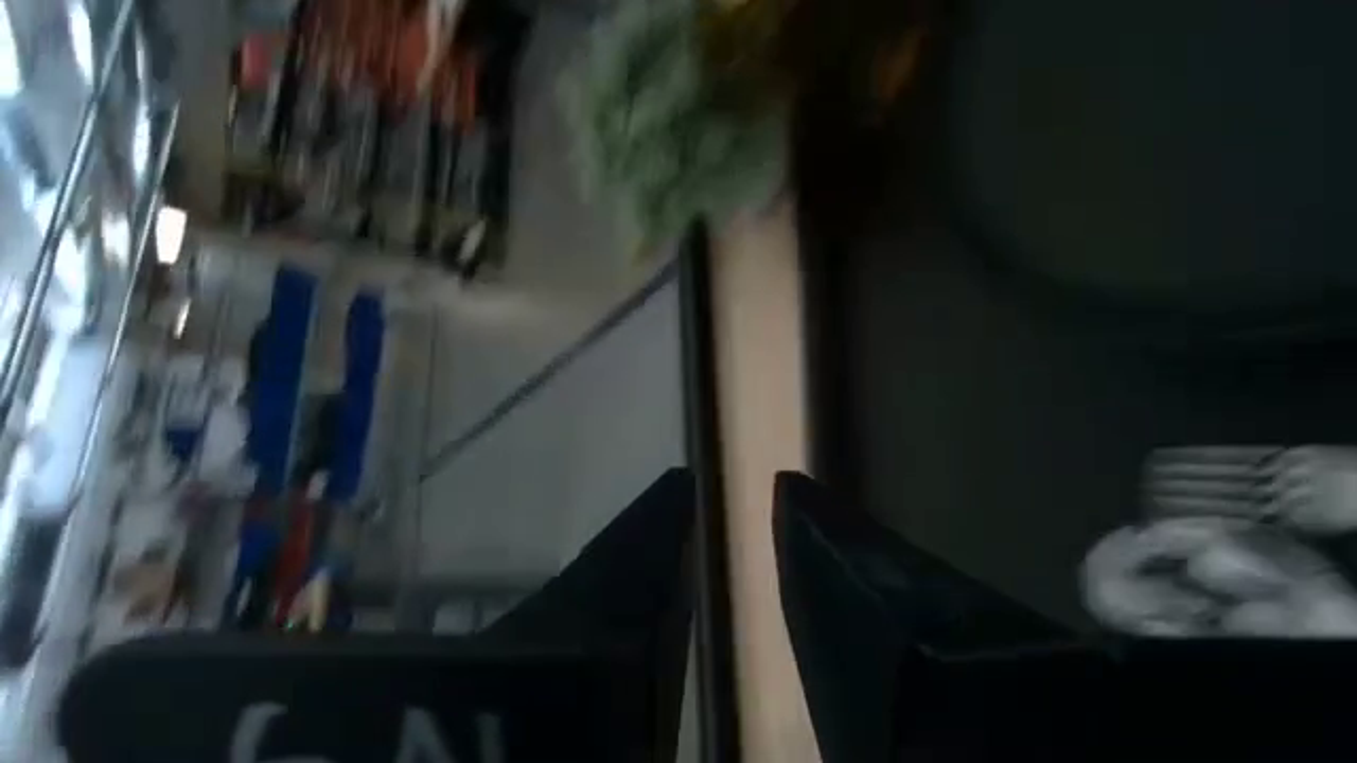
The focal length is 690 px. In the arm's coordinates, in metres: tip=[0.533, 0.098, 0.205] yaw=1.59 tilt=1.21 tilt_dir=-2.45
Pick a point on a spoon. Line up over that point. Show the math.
Spoon: pixel (1177, 583)
Going straight down, the gripper lands at: (1295, 609)
Offset right in the picture ≈ -0.026 m
Offset up in the picture ≈ 0.011 m
Picture right, in the arm's axes = (cos(yaw), sin(yaw)) = (cos(1.59), sin(1.59)) = (-0.019, 1.000)
Picture up, in the arm's axes = (-sin(yaw), cos(yaw)) = (-1.000, -0.019)
Move = offset right · picture right + offset up · picture up = -0.026 · (-0.019, 1.000) + 0.011 · (-1.000, -0.019) = (-0.011, -0.026) m
Target = tip + move = (0.533, 0.098) + (-0.011, -0.026) = (0.522, 0.072) m
Distance to move = √((-0.011)² + (-0.026)²) = 0.028 m
Lined up before the move (within 0.02 m)? 0.028 ≥ 0.02, so no
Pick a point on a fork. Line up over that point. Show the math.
Fork: pixel (1252, 486)
Going straight down, the gripper lands at: (1295, 609)
Offset right in the picture ≈ 0.000 m
Offset up in the picture ≈ 0.039 m
Picture right, in the arm's axes = (cos(yaw), sin(yaw)) = (cos(1.59), sin(1.59)) = (-0.019, 1.000)
Picture up, in the arm's axes = (-sin(yaw), cos(yaw)) = (-1.000, -0.019)
Move = offset right · picture right + offset up · picture up = 0.000 · (-0.019, 1.000) + 0.039 · (-1.000, -0.019) = (-0.039, -0.001) m
Target = tip + move = (0.533, 0.098) + (-0.039, -0.001) = (0.494, 0.097) m
Distance to move = √((-0.039)² + (-0.001)²) = 0.039 m
Lined up before the move (within 0.02 m)? 0.039 ≥ 0.02, so no
